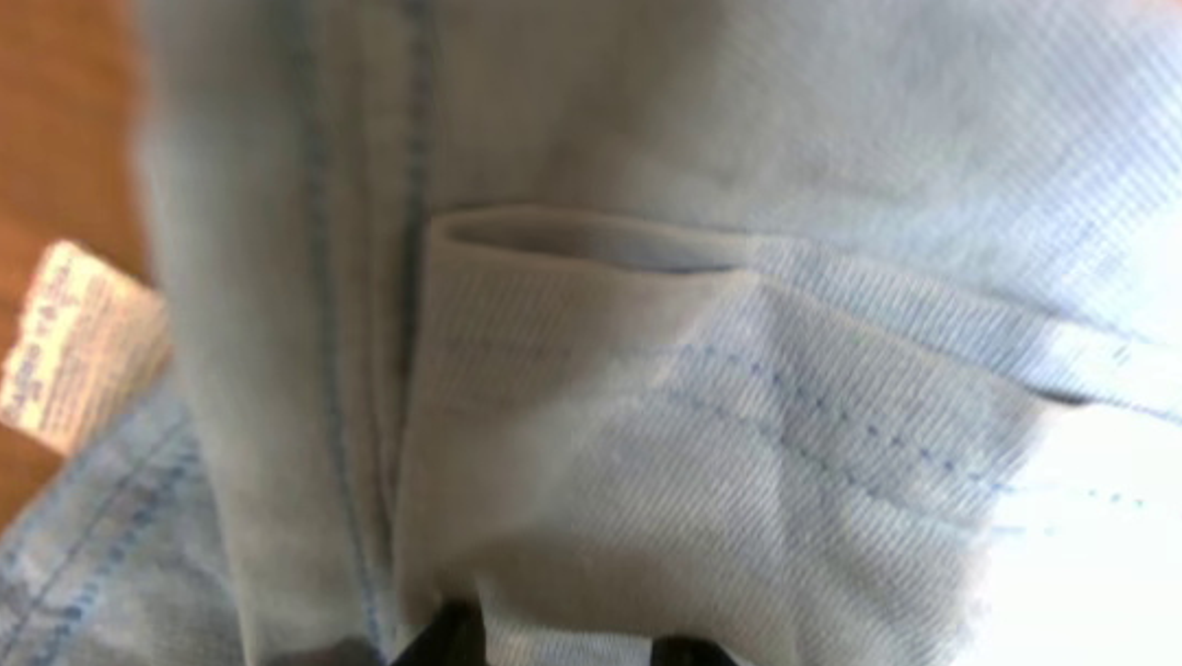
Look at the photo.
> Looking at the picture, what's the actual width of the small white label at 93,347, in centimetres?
The small white label at 93,347: about 1.6 centimeters.
